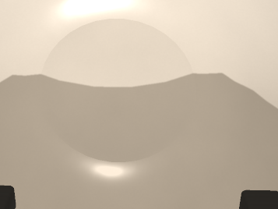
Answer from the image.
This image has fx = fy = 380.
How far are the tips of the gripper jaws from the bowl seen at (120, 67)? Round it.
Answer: 9 centimeters.
